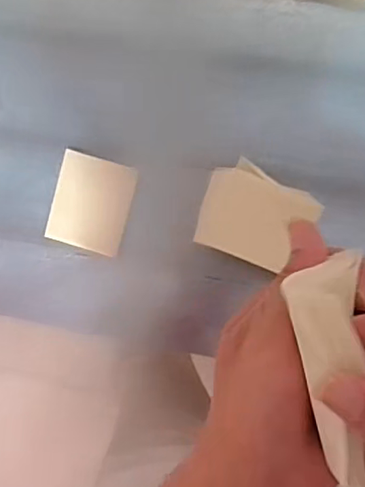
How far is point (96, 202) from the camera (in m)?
0.52
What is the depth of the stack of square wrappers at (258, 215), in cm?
50.2
